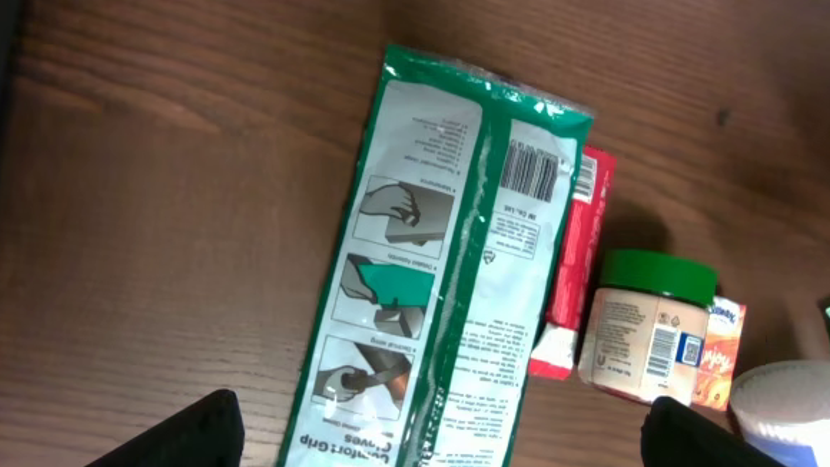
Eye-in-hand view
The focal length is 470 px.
Q: Tap the barcode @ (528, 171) on its left side, camera view. Does the barcode end up closer or farther, relative to the packet @ (395, 447)?
A: farther
Q: If motion from the barcode's position to the packet @ (395, 447)'s position continued one more equal step, would it end up to the right or left of the packet @ (395, 447)?
A: left
